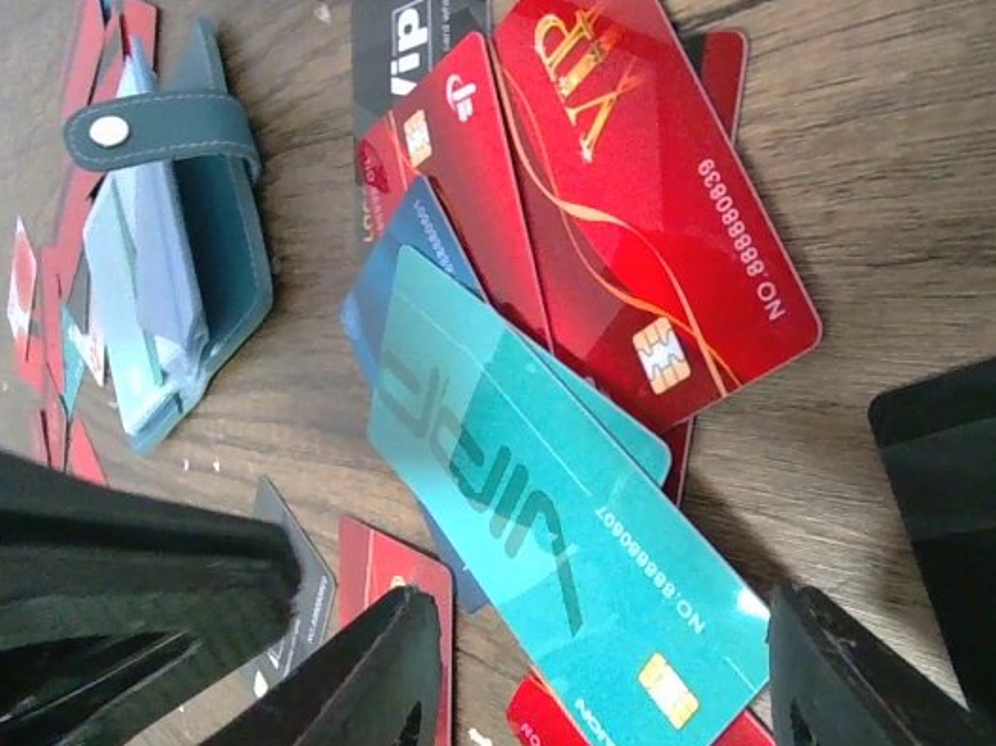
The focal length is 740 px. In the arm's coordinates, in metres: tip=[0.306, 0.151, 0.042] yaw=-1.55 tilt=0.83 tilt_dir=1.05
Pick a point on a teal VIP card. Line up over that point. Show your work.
Teal VIP card: at (558, 537)
Spot straight below the gripper: (720, 580)
Error right in the image ≈ -0.036 m
Error up in the image ≈ 0.000 m
Image right, in the arm's axes = (cos(yaw), sin(yaw)) = (cos(-1.55), sin(-1.55)) = (0.021, -1.000)
Image up, in the arm's axes = (-sin(yaw), cos(yaw)) = (1.000, 0.021)
Move = error right × image right + error up × image up = -0.036 × (0.021, -1.000) + 0.000 × (1.000, 0.021) = (-0.001, 0.036) m
Goal = tip + move = (0.306, 0.151) + (-0.001, 0.036) = (0.305, 0.187) m
Length of the move = √((-0.001)² + 0.036²) = 0.036 m
Lined up to begin with (within 0.02 m)? 0.036 ≥ 0.02, so no
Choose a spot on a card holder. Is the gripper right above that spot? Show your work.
Card holder: at (172, 233)
Spot straight below the gripper: (720, 580)
Error right in the image ≈ -0.181 m
Error up in the image ≈ 0.069 m
Image right, in the arm's axes = (cos(yaw), sin(yaw)) = (cos(-1.55), sin(-1.55)) = (0.021, -1.000)
Image up, in the arm's axes = (-sin(yaw), cos(yaw)) = (1.000, 0.021)
Move = error right × image right + error up × image up = -0.181 × (0.021, -1.000) + 0.069 × (1.000, 0.021) = (0.065, 0.182) m
Goal = tip + move = (0.306, 0.151) + (0.065, 0.182) = (0.371, 0.333) m
Length of the move = √(0.065² + 0.182²) = 0.193 m
Lined up (within 0.02 m)? 0.193 ≥ 0.02, so no
